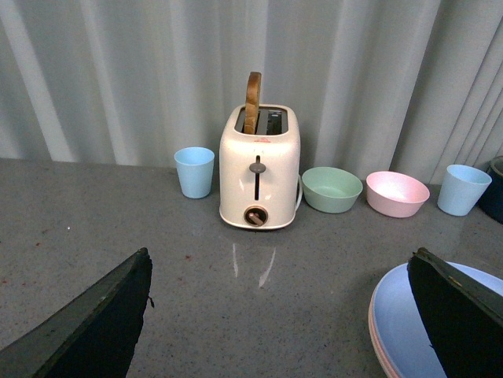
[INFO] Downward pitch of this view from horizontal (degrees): 31°
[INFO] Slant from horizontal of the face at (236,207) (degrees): 89°
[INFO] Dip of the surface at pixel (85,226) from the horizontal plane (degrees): 0°
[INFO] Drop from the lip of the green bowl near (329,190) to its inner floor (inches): 1.5 in
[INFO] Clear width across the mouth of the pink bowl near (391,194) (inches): 4.0 in
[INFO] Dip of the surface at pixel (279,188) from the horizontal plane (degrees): 89°
